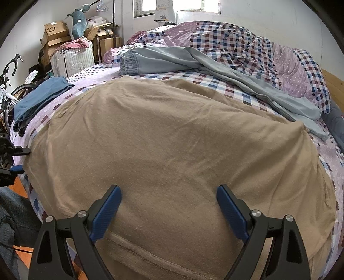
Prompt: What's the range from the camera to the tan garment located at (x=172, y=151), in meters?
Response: 0.130 m.

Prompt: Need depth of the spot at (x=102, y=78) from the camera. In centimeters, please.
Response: I'd say 42.3 cm.

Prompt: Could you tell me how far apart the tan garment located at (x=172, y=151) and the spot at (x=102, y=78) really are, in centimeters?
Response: Around 48.9 cm.

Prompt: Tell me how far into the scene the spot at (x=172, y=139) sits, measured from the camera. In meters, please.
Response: It's roughly 0.138 m from the lens.

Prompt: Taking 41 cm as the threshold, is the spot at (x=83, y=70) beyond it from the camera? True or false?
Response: true

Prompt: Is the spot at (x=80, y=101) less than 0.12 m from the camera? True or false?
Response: false

